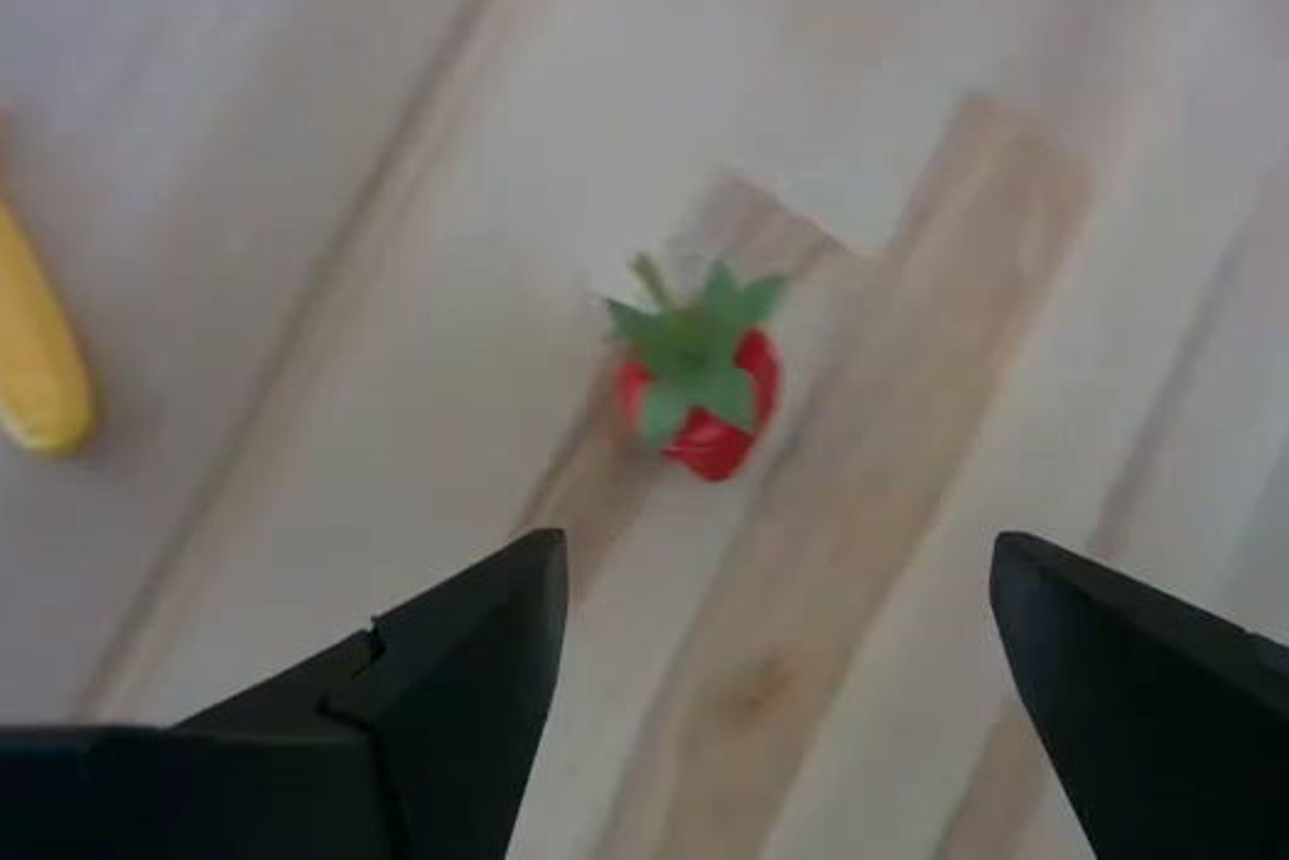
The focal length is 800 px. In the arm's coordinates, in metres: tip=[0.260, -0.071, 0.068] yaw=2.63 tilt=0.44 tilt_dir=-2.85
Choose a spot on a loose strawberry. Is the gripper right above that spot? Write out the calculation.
Loose strawberry: at (698, 382)
Going straight down, the gripper lands at: (664, 503)
Offset right in the picture ~ -0.002 m
Offset up in the picture ~ 0.025 m
Picture right, in the arm's axes = (cos(yaw), sin(yaw)) = (cos(2.63), sin(2.63)) = (-0.872, 0.490)
Picture up, in the arm's axes = (-sin(yaw), cos(yaw)) = (-0.490, -0.872)
Move = offset right * picture right + offset up * picture up = -0.002 * (-0.872, 0.490) + 0.025 * (-0.490, -0.872) = (-0.011, -0.023) m
Target = tip + move = (0.260, -0.071) + (-0.011, -0.023) = (0.249, -0.094) m
Length of the move = sqrt((-0.011)**2 + (-0.023)**2) = 0.025 m
Lined up (within 0.02 m)? 0.025 >= 0.02, so no
